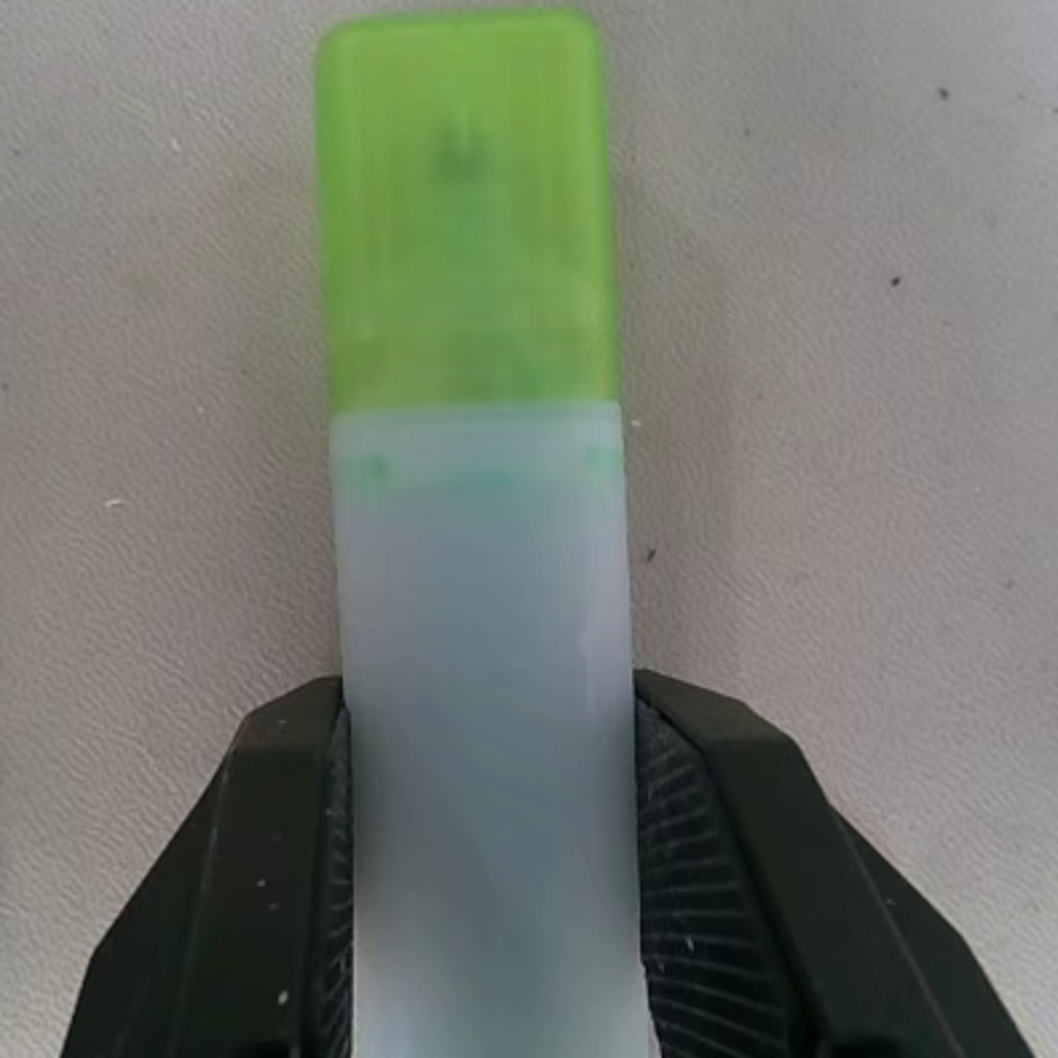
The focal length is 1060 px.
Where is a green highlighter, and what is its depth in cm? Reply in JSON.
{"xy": [464, 186], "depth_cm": 8.0}
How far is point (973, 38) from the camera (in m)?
0.10
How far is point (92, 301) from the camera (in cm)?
9.9
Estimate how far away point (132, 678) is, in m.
0.10
